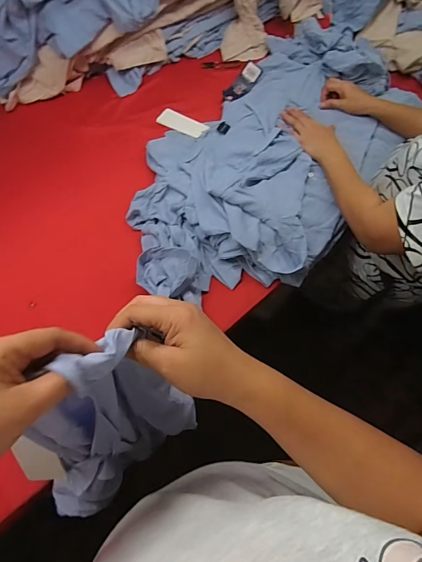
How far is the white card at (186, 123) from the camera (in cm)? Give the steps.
Edges: (159, 114), (203, 134)
Physical size ≈ 11.1 cm
Size in the image = √((203 - 159)² + (134 - 114)²) = 48 px
Focal length ≈ 360 px
Depth = focal length · physical size / size in the image = 360 · 11.1 / 48 = 83.2 cm
